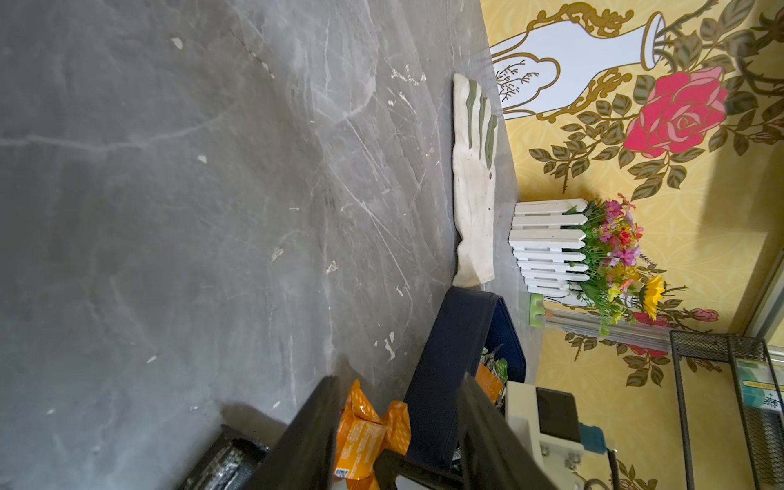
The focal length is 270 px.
Under 9.6 cm from my fingertips to the navy storage box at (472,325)? Answer yes or no. No
